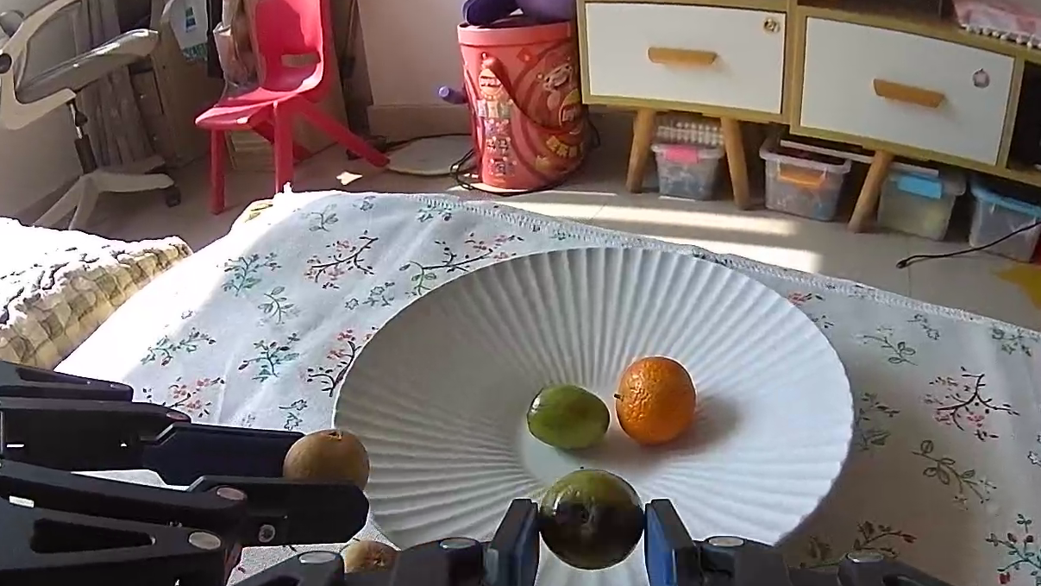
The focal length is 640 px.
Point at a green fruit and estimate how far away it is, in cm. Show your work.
Position in the image: (587, 513)
Edge pixels: (591, 469), (591, 569)
Size in pixels = 569 - 469 = 100 px
Real size: about 2.2 cm
Distance from the camera = focal length * real size / size in pixels = 640 * 2.2 / 100 = 14.1 cm
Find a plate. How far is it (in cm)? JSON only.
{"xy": [444, 384], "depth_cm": 28.3}
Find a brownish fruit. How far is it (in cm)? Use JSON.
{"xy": [329, 455], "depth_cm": 17.2}
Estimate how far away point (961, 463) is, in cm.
26.0
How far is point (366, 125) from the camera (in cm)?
165.6
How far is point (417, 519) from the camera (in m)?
0.209
